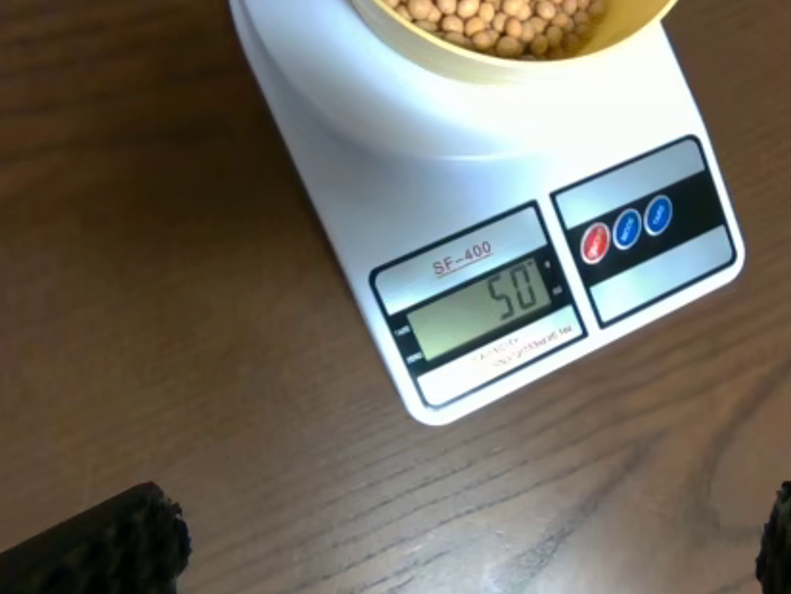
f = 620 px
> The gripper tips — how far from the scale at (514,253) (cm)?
Around 14.4 centimeters
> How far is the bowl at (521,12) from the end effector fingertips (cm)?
Around 16.3 centimeters
